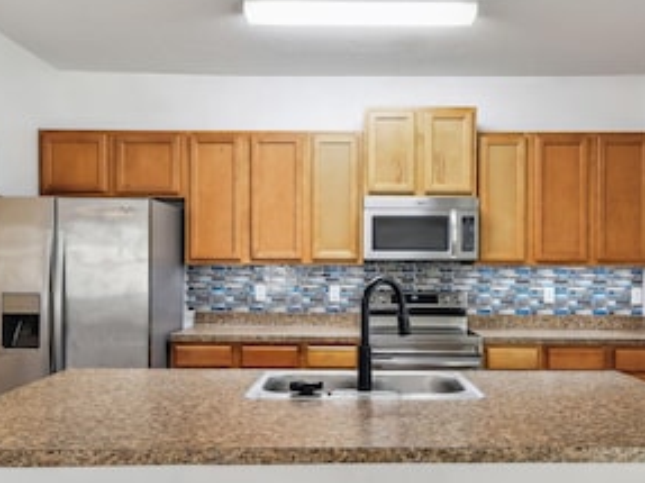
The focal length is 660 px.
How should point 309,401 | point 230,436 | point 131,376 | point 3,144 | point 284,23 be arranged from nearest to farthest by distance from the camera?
point 230,436 < point 309,401 < point 131,376 < point 284,23 < point 3,144

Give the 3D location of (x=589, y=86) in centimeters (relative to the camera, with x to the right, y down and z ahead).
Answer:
(183, -105, 447)

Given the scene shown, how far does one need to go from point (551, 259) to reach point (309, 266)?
1.60 m

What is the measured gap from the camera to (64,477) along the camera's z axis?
5.90 ft

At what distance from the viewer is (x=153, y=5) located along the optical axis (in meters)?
3.37

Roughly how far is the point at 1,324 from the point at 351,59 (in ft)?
8.31

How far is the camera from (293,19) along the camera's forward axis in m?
3.25

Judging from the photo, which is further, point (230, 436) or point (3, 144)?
point (3, 144)

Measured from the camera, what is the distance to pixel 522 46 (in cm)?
381

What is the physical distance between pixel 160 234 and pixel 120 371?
152 cm

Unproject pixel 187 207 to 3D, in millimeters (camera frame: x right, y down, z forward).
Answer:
(-860, -211, 4371)

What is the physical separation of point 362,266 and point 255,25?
1.70m

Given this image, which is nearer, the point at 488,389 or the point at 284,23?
the point at 488,389

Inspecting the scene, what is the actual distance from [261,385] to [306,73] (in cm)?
278

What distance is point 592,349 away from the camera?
3841mm

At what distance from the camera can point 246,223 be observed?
14.2 ft

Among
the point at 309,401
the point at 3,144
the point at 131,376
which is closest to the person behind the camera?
the point at 309,401

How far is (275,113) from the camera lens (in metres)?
4.55

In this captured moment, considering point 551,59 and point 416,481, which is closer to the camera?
point 416,481

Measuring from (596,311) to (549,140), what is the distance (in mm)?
1212

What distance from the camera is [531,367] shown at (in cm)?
389

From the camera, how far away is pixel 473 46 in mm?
3820

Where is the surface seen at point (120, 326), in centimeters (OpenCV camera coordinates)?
(-112, 48, 377)
